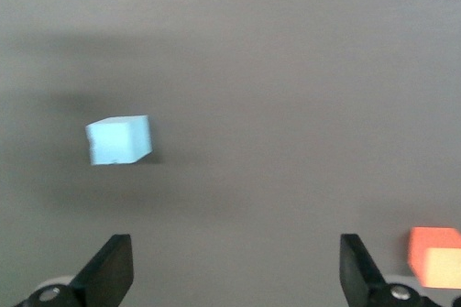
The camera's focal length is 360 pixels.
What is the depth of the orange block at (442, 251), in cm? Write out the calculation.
Real span ≈ 8.4 cm
Edges: (442, 227), (442, 287)
Apparent span = 287 - 227 = 60 px
Depth = focal length * real span / apparent span = 360 * 8.4 / 60 = 50.4 cm
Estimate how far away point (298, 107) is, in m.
0.529
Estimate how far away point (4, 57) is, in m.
0.552
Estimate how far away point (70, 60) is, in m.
0.544
